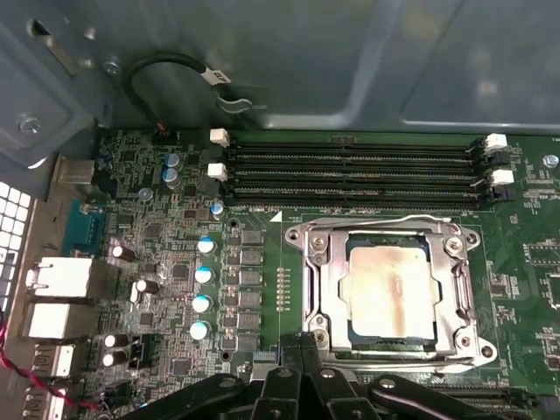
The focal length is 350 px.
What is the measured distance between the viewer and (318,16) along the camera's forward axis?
0.131m

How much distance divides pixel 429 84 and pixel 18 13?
162 mm

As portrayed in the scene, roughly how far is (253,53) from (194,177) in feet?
0.244

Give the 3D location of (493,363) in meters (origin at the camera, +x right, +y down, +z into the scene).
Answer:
(0.103, 0.072, 0.165)

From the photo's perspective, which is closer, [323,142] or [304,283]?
[304,283]

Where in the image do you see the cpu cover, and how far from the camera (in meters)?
[314,281], 0.172 meters

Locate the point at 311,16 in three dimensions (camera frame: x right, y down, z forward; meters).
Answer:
(0.012, -0.075, 0.131)

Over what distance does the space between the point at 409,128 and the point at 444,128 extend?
2.0 centimetres

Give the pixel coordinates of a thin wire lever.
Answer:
[375, 222]

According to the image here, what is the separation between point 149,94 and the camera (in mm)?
171

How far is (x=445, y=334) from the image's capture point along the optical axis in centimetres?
16.3

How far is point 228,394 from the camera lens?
0.330 ft

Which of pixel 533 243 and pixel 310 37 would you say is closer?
pixel 310 37

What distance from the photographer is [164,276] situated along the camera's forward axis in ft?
0.583

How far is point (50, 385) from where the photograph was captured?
0.150m

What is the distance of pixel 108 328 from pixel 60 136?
3.66 inches

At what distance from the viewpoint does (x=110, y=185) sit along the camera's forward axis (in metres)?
0.186

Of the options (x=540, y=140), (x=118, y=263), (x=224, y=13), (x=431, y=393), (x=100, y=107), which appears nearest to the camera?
(x=431, y=393)

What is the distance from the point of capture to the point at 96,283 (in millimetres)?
158
